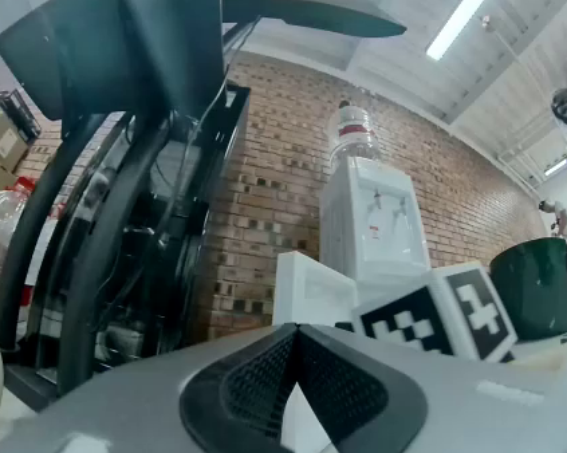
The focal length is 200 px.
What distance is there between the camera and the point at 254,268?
0.829m

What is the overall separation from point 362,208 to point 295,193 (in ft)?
1.560

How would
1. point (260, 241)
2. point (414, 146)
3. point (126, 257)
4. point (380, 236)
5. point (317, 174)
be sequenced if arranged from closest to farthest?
point (126, 257) < point (380, 236) < point (260, 241) < point (317, 174) < point (414, 146)

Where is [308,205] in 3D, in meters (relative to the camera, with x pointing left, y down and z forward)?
(-0.129, -0.107, 1.019)

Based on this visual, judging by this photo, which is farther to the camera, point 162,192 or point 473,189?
point 473,189

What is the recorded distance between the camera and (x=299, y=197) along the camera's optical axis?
102.3 centimetres

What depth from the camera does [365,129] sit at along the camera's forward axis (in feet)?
2.715

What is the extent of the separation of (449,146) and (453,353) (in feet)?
8.929

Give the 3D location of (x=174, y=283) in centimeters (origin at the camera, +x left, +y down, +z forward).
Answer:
(21.4, 11.1, 36.5)

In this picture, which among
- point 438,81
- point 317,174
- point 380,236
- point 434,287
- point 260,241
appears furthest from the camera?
point 438,81

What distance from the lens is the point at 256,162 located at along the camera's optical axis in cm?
104.9

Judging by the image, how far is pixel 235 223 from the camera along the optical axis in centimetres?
88.8

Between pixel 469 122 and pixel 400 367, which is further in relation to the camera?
pixel 469 122

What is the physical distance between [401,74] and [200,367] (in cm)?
291.3

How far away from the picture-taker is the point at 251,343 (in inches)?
3.34

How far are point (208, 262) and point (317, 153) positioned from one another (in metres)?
0.950

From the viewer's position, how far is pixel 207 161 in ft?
1.632

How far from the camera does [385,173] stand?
0.669m

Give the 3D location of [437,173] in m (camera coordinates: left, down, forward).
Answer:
(-1.363, -0.482, 1.495)

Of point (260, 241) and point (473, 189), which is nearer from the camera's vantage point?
point (260, 241)

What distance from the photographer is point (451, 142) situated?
1.887m

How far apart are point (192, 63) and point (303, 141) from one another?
104.1 cm

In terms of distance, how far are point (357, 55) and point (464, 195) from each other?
1.794 meters
